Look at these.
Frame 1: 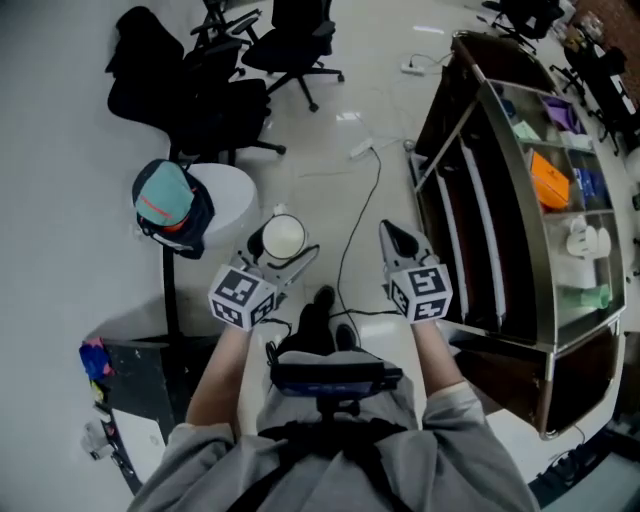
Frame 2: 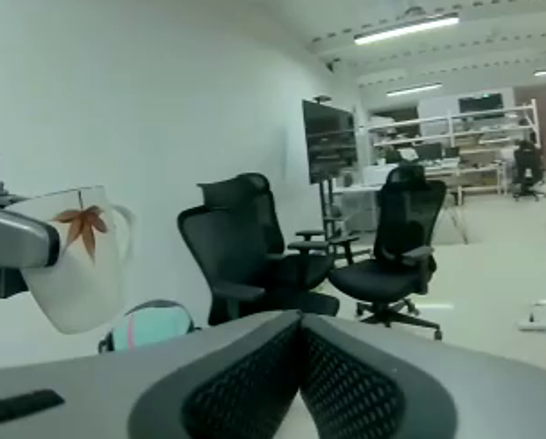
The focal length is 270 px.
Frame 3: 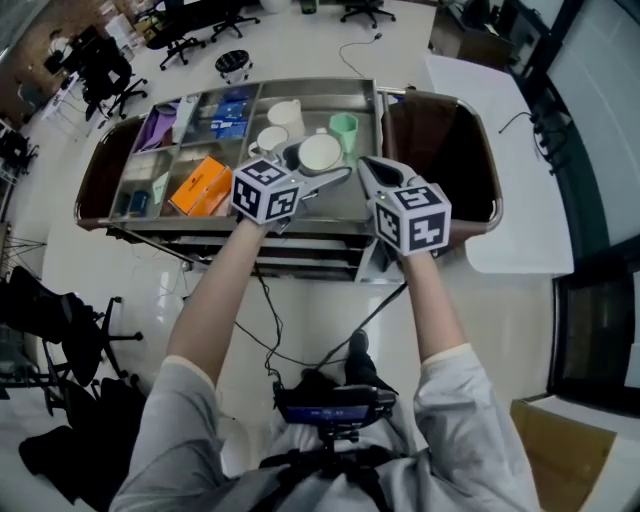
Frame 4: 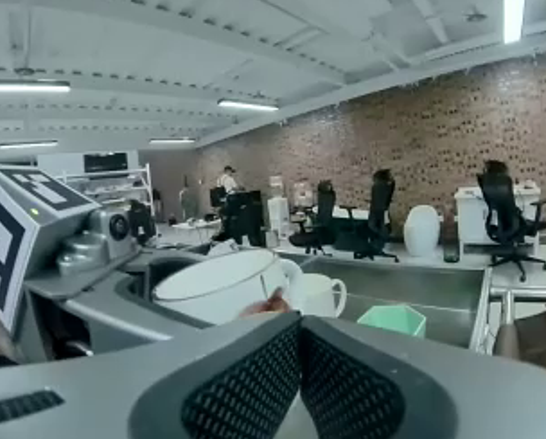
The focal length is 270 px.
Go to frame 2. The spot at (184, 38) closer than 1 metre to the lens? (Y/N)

N

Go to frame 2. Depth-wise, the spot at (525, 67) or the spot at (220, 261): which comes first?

the spot at (220, 261)

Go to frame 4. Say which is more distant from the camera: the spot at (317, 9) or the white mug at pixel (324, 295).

the spot at (317, 9)

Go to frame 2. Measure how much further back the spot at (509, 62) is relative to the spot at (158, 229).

approx. 1.72 metres

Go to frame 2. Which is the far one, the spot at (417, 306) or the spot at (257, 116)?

the spot at (257, 116)

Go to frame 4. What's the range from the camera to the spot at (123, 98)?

approx. 3.88 metres

